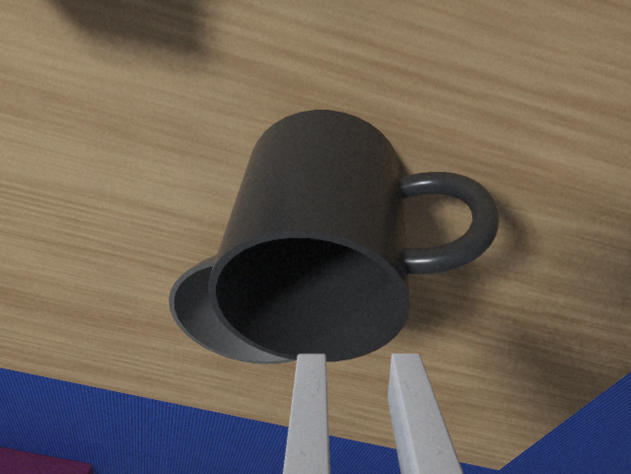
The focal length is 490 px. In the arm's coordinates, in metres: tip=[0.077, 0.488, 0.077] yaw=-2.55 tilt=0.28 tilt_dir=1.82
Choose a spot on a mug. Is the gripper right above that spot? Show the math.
Mug: pixel (342, 204)
Spot straight below the gripper: (361, 248)
Gap right in the picture ~ -0.007 m
Gap up in the picture ~ 0.004 m
Picture right, in the arm's axes = (cos(yaw), sin(yaw)) = (cos(-2.55), sin(-2.55)) = (-0.830, -0.558)
Picture up, in the arm's axes = (-sin(yaw), cos(yaw)) = (0.558, -0.830)
Move = gap right * picture right + gap up * picture up = -0.007 * (-0.830, -0.558) + 0.004 * (0.558, -0.830) = (0.008, 0.001) m
Target = tip + move = (0.077, 0.488) + (0.008, 0.001) = (0.085, 0.489) m
Length of the move = sqrt(0.008**2 + 0.001**2) = 0.008 m
Lined up (within 0.02 m)? 0.008 < 0.02, so yes
